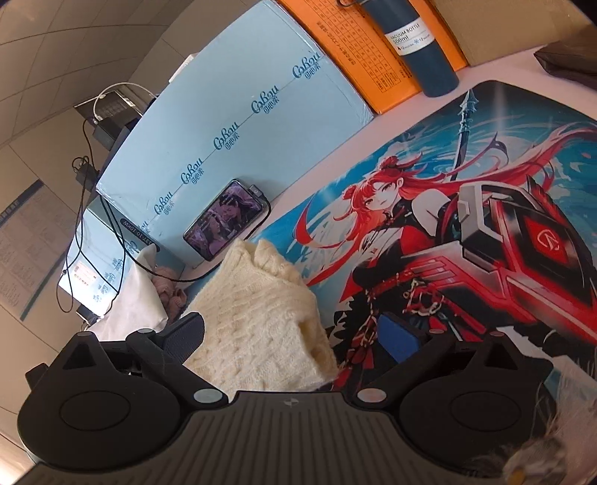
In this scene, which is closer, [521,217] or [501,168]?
[521,217]

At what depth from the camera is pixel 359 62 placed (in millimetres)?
367

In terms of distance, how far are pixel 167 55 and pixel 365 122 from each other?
4.208m

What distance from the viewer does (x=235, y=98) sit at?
0.394 m

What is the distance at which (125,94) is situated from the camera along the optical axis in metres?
3.364

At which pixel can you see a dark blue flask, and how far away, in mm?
[418,41], 272 mm

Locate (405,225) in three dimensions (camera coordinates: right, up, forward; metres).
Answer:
(0.101, 0.020, 0.227)

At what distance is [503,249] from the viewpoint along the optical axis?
14.3 centimetres

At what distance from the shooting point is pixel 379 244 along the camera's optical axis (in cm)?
23.7

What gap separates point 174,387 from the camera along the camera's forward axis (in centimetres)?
6.0

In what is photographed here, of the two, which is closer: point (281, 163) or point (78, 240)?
point (281, 163)

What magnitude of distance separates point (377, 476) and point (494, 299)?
0.476ft

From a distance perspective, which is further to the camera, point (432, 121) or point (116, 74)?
point (116, 74)

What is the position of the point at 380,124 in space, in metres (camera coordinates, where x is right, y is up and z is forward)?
(0.146, 0.199, 0.399)

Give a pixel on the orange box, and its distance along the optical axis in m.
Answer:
(358, 52), 0.354 m

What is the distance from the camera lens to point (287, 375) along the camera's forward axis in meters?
0.166

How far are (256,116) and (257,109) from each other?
0.012 m

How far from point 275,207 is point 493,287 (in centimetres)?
38.0

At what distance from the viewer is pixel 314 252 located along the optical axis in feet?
0.986
